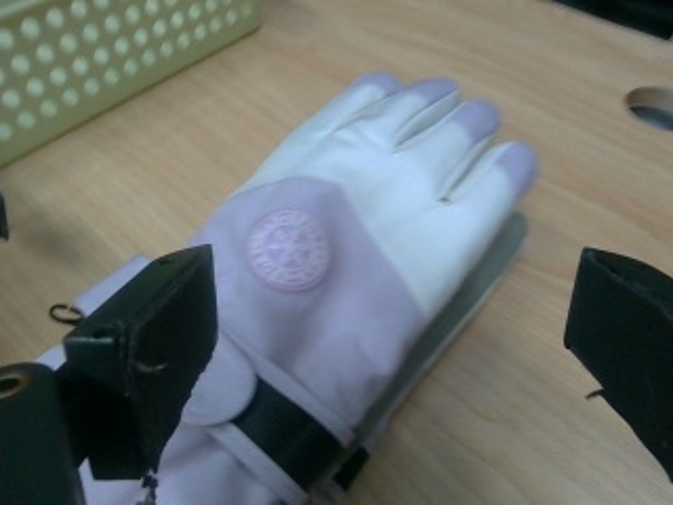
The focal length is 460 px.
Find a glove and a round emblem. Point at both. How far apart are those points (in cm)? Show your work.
Glove: at (352, 234), depth: about 18.0 cm
Round emblem: at (289, 255), depth: about 17.0 cm
Difference in the image plane: about 2.5 cm
Depth difference = 18.0 - 17.0 = 1.0 cm
Straight-line distance = sqrt(difference in the image plane^2 + depth difference^2) = sqrt(2.5^2 + 1.0^2) = 2.7 cm
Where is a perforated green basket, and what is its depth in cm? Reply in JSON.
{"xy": [19, 66], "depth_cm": 26.2}
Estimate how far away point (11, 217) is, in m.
0.27
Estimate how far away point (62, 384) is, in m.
0.06
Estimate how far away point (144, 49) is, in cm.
31.3
